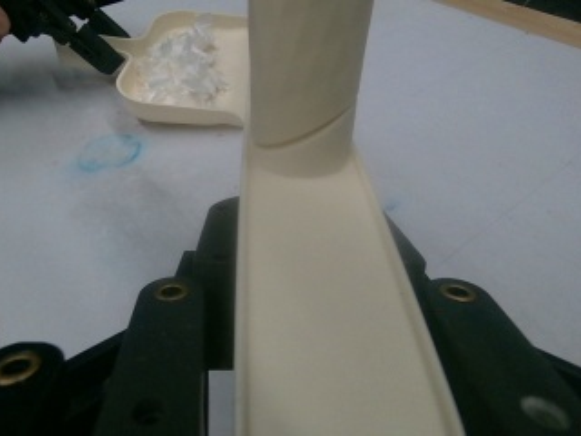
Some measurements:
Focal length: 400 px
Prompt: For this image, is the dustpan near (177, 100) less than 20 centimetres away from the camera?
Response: No

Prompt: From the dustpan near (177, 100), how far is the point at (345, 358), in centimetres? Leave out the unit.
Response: 28.4

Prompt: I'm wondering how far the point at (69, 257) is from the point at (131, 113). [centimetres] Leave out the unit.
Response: 14.7

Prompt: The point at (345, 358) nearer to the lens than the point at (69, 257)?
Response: Yes

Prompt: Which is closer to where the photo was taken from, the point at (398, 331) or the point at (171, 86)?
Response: point at (398, 331)

